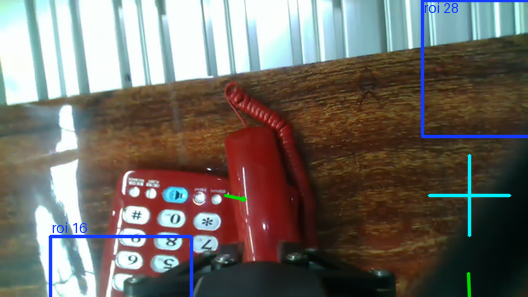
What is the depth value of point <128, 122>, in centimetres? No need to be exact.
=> 35
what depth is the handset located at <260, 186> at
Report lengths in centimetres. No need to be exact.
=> 31
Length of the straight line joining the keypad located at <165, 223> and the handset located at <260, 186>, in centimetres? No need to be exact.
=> 9
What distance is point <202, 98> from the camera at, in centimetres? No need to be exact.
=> 34
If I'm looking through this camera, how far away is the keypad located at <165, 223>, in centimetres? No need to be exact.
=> 32
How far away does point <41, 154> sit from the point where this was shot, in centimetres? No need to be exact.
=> 35
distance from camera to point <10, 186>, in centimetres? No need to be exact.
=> 35
